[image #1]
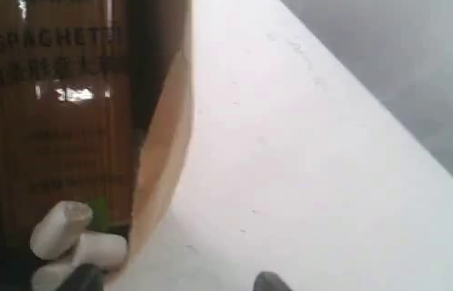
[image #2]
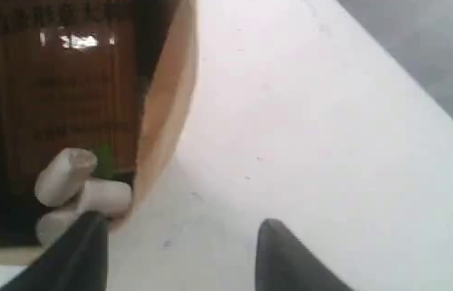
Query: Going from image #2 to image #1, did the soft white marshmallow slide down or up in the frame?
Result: Down
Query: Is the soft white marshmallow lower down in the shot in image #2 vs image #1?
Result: No
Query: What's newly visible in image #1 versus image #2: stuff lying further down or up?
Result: Up
